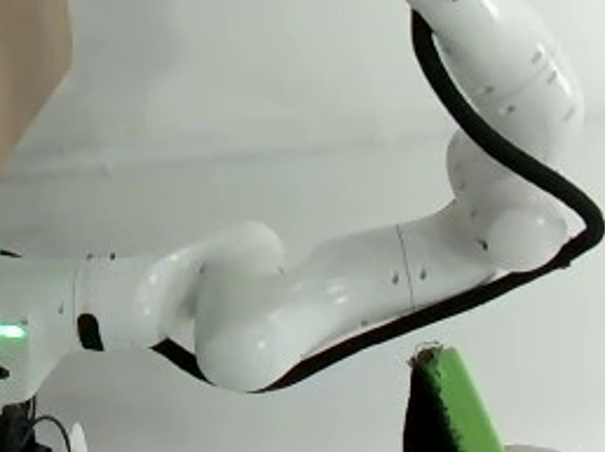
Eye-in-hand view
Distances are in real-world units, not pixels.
straight-line distance the point at [198, 291] to the point at [383, 324]:
0.22m.
the point at [198, 291] z-depth:
1.00m.
viewer distance to the point at [92, 73]:
1.74m.
the point at [261, 443] range from camera:
2.07m.
the point at [259, 235] or the point at [268, 40] in front:
The point at [259, 235].
sensor-to-point at [170, 411] distance:
2.02m.
depth of the point at [383, 324]:
1.00m.
